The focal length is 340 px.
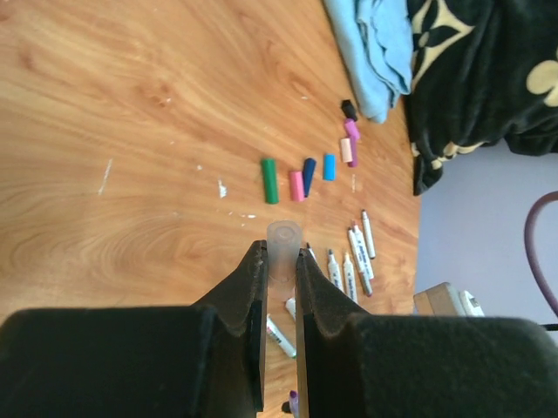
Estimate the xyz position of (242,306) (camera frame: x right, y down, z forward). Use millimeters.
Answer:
(-10, 23, 81)

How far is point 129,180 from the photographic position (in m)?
0.208

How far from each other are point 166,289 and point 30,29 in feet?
0.535

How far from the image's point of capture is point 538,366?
0.031 meters

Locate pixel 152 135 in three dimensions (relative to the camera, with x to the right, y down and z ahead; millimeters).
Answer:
(-86, -50, 220)

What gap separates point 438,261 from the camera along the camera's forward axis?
0.790 meters

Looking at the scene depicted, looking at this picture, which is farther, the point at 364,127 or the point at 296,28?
the point at 364,127

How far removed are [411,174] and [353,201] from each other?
11.74 inches

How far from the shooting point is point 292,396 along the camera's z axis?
13.95 inches

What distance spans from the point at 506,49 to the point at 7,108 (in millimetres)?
643

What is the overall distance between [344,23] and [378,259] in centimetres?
35.8

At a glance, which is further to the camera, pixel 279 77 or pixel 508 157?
pixel 508 157

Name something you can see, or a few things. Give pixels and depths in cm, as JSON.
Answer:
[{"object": "pale translucent cap", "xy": [283, 233], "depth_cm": 13.1}]

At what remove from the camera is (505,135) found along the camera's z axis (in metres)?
0.673

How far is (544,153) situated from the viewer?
0.653 m

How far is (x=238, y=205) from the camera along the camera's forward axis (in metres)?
0.288

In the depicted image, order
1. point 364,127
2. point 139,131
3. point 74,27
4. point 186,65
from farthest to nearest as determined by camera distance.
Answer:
point 364,127, point 186,65, point 139,131, point 74,27

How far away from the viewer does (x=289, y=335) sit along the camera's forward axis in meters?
0.355
